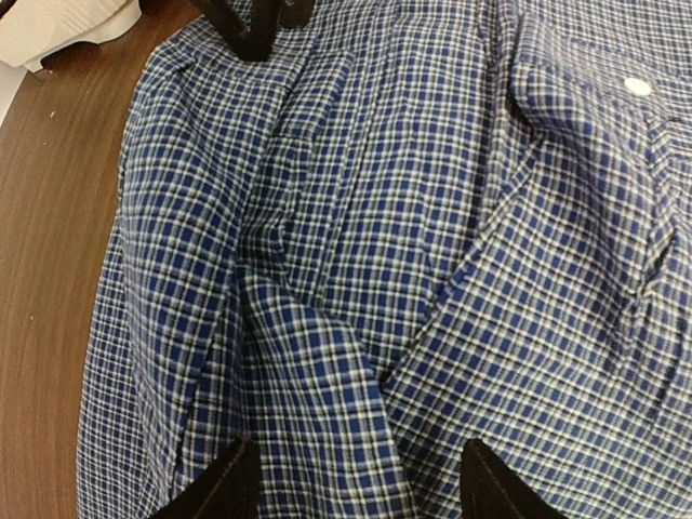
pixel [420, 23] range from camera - 0.147 m.
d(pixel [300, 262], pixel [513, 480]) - 0.105 m.
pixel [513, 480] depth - 0.067 m.
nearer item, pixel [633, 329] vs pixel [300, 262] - Pixel [633, 329].
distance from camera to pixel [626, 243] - 0.096 m.
